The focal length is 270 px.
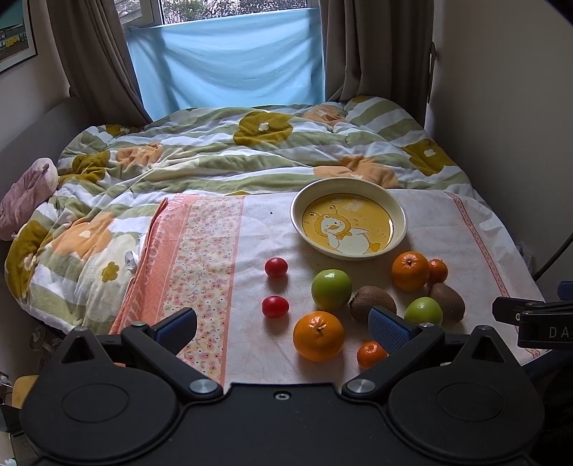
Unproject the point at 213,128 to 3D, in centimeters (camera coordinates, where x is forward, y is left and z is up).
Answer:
(115.0, 32.5, 57.1)

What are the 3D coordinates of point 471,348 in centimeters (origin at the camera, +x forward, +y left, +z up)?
(7.0, -6.5, -3.4)

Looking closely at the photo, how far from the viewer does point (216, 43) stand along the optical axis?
3.924 ft

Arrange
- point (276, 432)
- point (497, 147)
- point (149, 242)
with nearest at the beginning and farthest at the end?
point (276, 432)
point (149, 242)
point (497, 147)

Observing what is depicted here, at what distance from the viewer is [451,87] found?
3.213 ft

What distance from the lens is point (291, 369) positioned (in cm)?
31.1

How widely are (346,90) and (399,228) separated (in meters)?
1.127

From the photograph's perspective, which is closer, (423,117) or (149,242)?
(149,242)

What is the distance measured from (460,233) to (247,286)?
413mm

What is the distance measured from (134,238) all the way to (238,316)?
0.576 meters

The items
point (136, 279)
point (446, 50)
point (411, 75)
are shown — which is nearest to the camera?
point (136, 279)

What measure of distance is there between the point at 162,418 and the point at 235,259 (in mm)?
390

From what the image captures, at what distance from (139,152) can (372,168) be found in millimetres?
993

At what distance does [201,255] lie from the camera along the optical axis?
442mm

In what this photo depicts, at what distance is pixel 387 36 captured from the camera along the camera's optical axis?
95.7 cm

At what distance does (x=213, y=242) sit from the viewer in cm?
46.1

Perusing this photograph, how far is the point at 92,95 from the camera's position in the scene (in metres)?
1.137

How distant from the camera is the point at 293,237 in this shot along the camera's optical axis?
0.456 m

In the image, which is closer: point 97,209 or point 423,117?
point 97,209

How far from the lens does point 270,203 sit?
522 millimetres

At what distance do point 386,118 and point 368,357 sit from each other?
1149 mm

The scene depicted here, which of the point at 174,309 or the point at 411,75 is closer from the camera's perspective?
the point at 174,309

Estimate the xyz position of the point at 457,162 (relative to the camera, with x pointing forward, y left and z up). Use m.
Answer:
(1.103, -0.899, 0.442)
